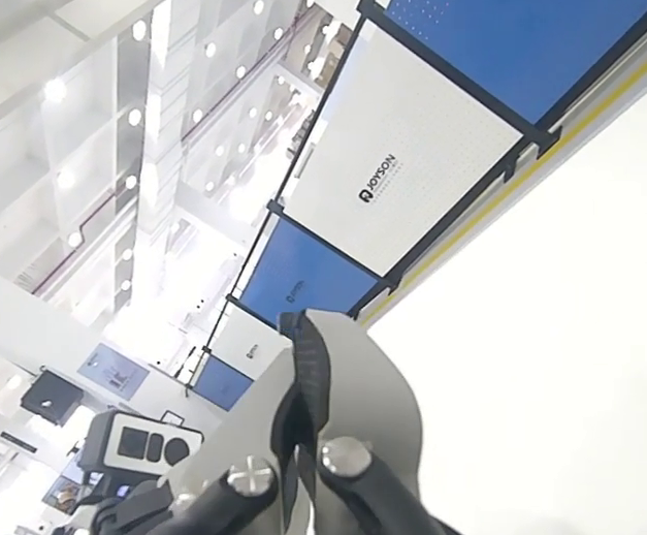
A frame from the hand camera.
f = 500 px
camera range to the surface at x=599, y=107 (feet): 7.0
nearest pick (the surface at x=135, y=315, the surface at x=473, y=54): surface at x=473, y=54
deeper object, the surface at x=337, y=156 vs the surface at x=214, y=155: surface at x=214, y=155
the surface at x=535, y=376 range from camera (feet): 1.0
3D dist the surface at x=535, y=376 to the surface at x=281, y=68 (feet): 28.9
